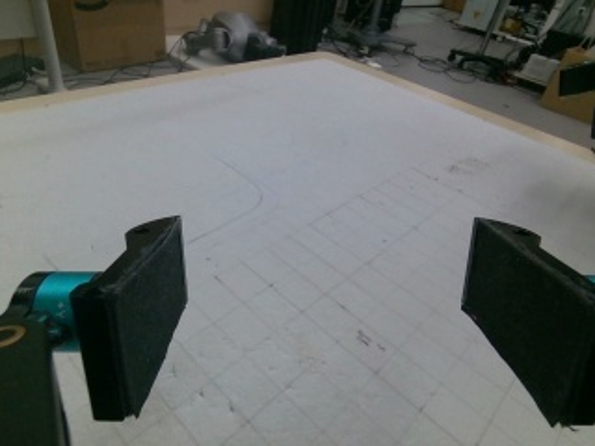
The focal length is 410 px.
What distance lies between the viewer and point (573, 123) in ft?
8.529

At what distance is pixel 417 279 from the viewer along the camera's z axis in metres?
0.245

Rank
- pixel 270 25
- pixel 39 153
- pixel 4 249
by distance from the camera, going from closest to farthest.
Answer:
pixel 4 249
pixel 39 153
pixel 270 25

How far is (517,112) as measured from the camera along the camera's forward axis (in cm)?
260.0

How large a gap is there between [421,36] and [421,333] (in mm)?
4414

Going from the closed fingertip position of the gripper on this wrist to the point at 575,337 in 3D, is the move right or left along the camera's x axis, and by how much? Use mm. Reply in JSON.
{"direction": "right", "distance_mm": 40}

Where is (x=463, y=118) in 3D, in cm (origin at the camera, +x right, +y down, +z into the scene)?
(19.8, -12.6, 48.6)

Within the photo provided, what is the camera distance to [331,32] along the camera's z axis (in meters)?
3.259

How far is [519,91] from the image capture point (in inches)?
117.71

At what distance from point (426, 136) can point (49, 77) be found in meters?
1.830

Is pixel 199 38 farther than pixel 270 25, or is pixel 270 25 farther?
pixel 270 25

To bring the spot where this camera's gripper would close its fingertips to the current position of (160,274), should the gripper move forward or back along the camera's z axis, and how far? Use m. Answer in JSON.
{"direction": "back", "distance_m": 0.027}

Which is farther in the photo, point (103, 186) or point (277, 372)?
point (103, 186)

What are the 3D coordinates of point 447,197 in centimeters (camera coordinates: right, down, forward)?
(12.0, -2.0, 32.8)

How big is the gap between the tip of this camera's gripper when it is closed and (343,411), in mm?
94

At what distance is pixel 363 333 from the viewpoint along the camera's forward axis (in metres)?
0.207

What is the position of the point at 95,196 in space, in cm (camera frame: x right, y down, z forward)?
(-13.4, -1.8, 26.4)

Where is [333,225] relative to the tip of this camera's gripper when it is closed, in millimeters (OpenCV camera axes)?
(18, -6, 163)

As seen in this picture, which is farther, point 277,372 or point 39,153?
point 39,153

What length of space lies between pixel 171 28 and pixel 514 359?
3.035 meters

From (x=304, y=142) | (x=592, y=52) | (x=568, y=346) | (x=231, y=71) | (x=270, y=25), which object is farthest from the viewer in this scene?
(x=270, y=25)

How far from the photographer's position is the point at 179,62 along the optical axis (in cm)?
238.1

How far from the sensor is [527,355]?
3.16 inches

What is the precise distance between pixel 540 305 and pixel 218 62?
101.78 inches

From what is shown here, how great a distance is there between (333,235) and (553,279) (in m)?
0.196

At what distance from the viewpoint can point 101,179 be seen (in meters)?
0.280

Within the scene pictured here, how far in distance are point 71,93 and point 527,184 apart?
0.438 m
